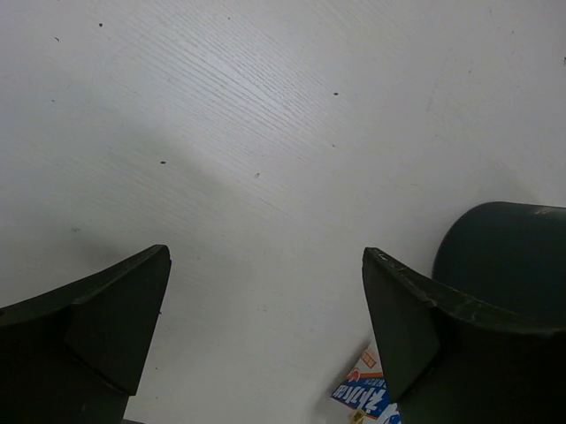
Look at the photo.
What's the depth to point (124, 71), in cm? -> 24.4
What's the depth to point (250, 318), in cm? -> 31.4
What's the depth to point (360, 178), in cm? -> 32.6
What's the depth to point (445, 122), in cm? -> 34.7
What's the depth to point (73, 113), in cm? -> 23.8
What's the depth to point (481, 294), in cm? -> 32.1
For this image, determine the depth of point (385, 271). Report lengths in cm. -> 11.6
